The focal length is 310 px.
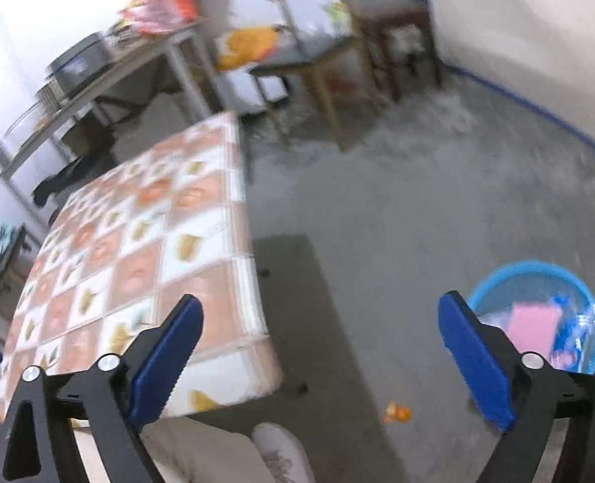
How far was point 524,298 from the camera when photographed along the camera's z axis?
16.49 inches

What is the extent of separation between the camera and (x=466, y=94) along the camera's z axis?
113.6 cm

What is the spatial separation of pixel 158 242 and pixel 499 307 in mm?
507

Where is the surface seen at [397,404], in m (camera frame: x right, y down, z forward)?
(0.185, 0.323, 0.519)

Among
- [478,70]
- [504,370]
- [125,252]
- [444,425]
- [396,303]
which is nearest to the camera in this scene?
[504,370]

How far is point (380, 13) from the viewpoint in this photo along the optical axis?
41.96 inches

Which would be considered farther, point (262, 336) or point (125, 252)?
point (125, 252)

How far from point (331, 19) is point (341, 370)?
1915mm

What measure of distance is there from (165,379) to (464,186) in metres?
0.93

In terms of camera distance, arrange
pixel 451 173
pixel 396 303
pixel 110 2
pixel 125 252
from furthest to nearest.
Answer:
1. pixel 110 2
2. pixel 451 173
3. pixel 396 303
4. pixel 125 252

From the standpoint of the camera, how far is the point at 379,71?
4.342 feet

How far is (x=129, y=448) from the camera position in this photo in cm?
4.6

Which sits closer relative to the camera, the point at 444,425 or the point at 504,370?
the point at 504,370

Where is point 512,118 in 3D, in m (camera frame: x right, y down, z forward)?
(0.836, -0.469, 0.921)

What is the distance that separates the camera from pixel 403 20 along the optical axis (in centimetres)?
100.9

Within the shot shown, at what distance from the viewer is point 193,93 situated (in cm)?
95.7

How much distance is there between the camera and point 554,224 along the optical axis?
0.60m

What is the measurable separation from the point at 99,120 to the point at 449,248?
2.34 meters

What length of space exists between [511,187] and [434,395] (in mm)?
622

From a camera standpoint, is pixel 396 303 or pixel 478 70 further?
pixel 478 70

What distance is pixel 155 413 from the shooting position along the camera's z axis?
7.1 cm

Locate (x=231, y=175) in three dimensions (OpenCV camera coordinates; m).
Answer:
(-0.084, -0.082, 0.379)

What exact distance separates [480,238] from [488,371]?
2.400 feet
